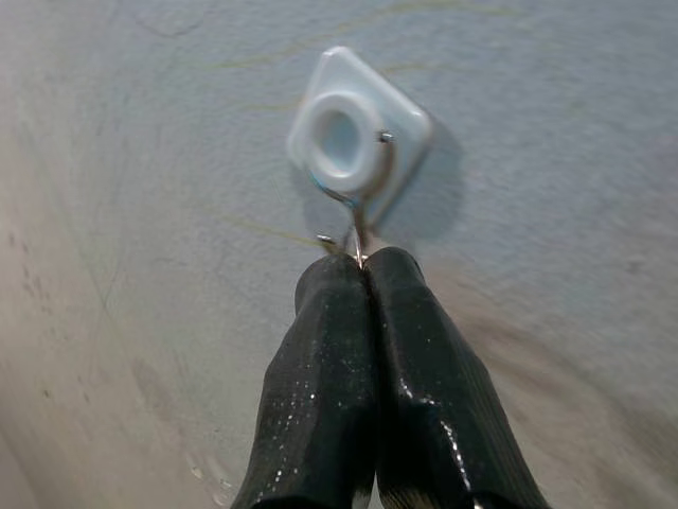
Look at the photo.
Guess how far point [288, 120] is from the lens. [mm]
Looks like 136 millimetres.
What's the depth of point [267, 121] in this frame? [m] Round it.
0.14 metres.
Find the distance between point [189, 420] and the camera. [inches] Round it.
Approximately 11 inches.
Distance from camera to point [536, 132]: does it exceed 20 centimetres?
No
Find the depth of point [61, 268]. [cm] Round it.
34 centimetres or so.
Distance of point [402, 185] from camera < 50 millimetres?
No
